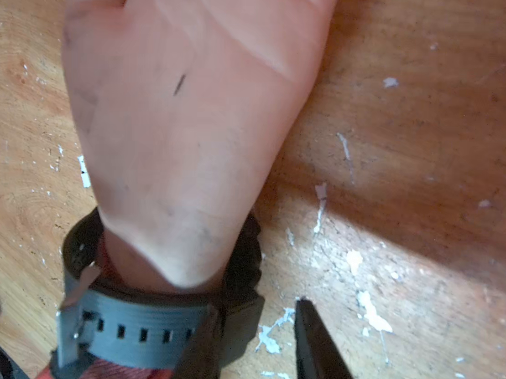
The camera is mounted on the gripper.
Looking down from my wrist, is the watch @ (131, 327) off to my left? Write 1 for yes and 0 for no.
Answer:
1
